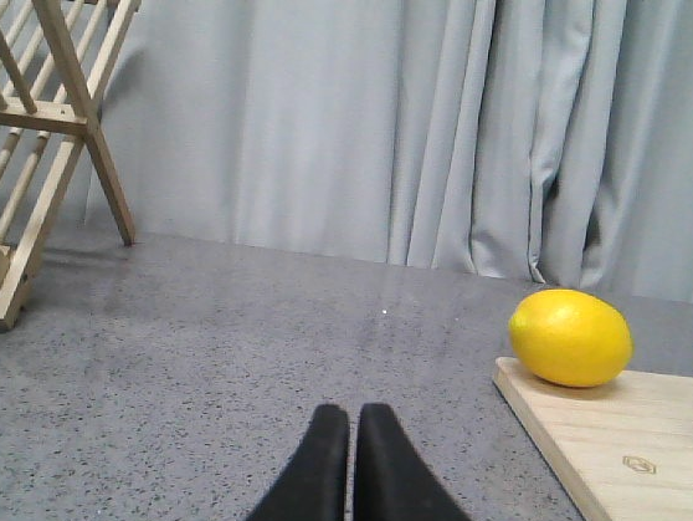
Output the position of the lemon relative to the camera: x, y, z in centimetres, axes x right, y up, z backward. (13.5, -3.9, -38.8)
